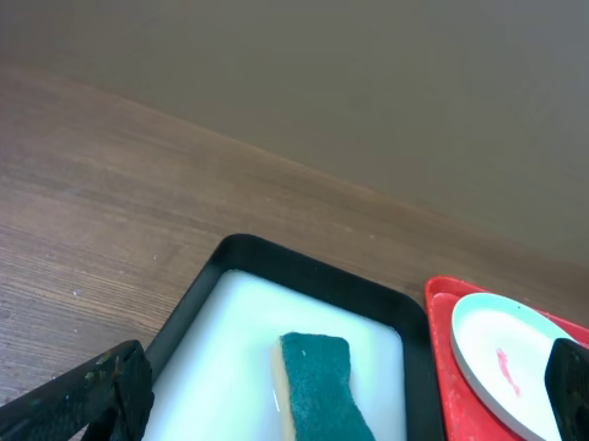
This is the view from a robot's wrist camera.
Q1. To get my fingers lined up with the soft green sponge, which way and how far do I move sideways? I need it in inches.
A1. left 0.8 in

Q2. Determine the axial distance between the fingertips and the soft green sponge. I need it in inches.
A2. 3.3 in

